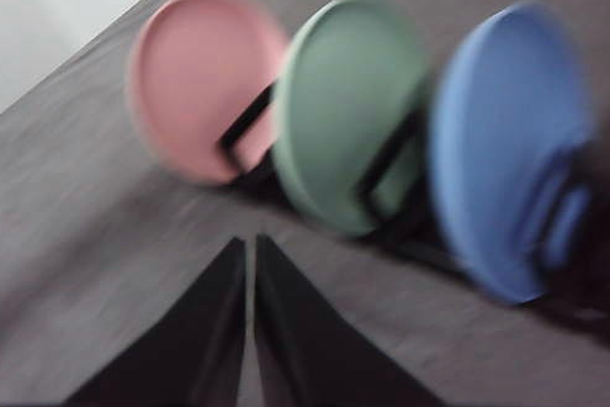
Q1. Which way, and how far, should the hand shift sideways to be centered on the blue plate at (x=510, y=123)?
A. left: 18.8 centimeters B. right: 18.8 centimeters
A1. B

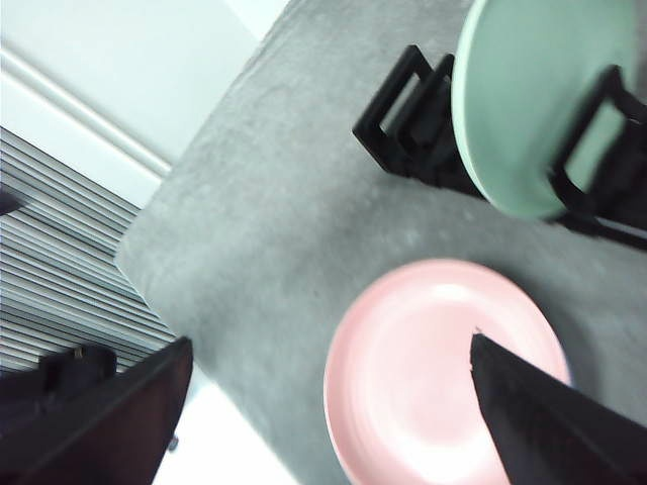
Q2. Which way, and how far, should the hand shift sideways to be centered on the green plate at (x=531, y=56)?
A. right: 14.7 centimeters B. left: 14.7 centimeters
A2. A

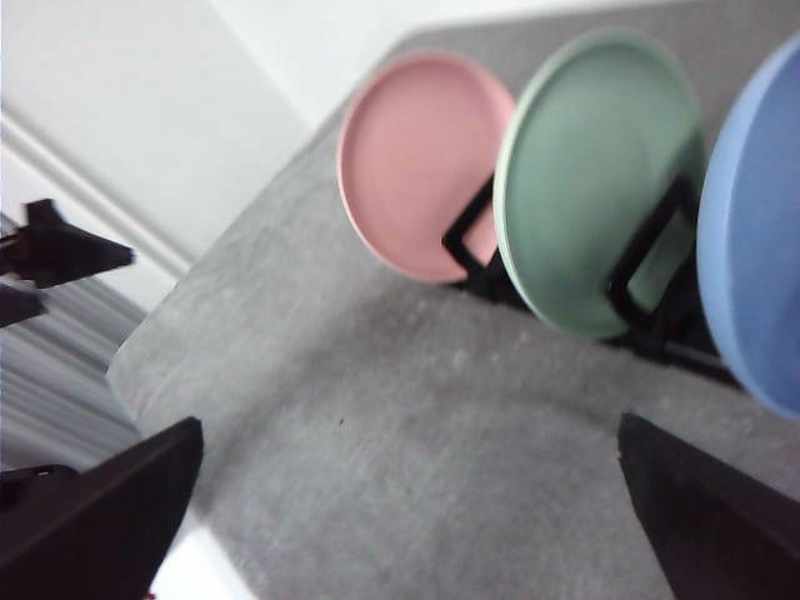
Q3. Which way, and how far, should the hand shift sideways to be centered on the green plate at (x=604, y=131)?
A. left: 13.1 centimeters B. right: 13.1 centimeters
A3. B

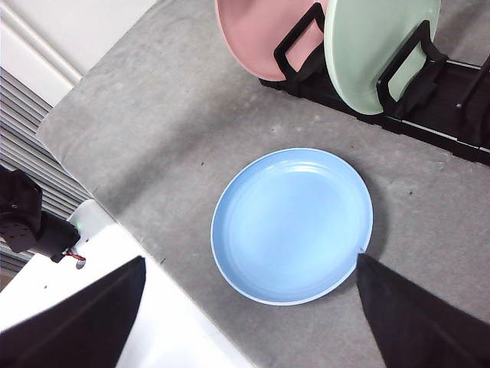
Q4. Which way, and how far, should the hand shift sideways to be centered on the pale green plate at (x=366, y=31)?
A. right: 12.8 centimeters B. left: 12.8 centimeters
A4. A

